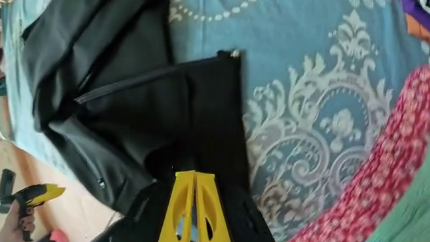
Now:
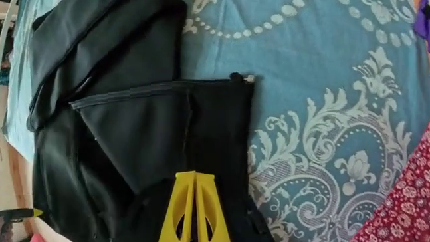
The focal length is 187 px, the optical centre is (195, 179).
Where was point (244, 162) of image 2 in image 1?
[241, 129]
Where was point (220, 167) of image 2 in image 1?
[219, 136]
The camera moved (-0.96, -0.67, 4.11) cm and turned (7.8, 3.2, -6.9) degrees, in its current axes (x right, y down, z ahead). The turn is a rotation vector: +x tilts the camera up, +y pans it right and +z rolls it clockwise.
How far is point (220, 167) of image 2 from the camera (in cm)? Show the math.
Match in image 1: (219, 136)
Lens distortion: small
With the camera's turn undone = (219, 136) rotated by (-7.8, -3.2, 6.9) degrees = (211, 165)
Shift in x = 211 - 220 = -9 px, too small to triangulate
Estimated depth ~ 27.6 cm
